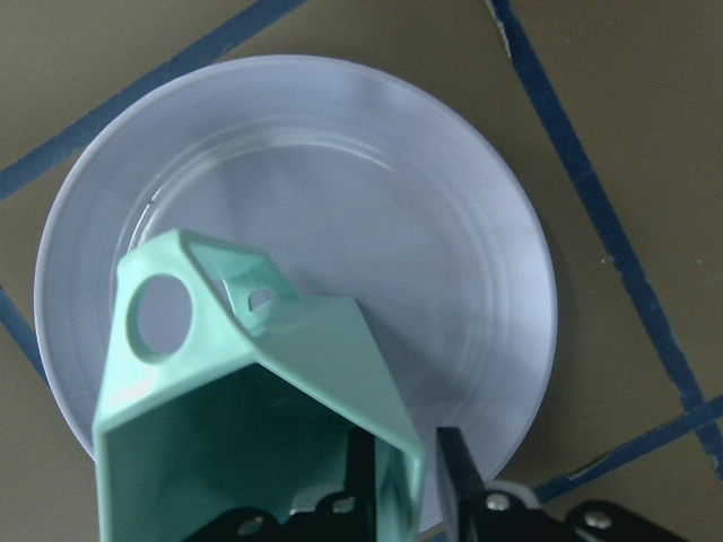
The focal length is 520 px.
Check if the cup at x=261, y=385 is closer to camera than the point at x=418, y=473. No
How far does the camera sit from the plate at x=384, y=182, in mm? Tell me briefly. From where the picture was taken, the plate at x=384, y=182 is about 210 millimetres away.
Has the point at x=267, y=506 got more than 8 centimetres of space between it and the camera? Yes
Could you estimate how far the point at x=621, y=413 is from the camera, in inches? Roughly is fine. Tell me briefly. From the viewpoint of this photo, the point at x=621, y=413 is 9 inches away.
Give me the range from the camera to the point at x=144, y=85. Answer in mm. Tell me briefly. From where the picture was taken, the point at x=144, y=85 is about 209 millimetres away.
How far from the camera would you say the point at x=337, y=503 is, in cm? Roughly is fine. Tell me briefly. The point at x=337, y=503 is at a depth of 11 centimetres.
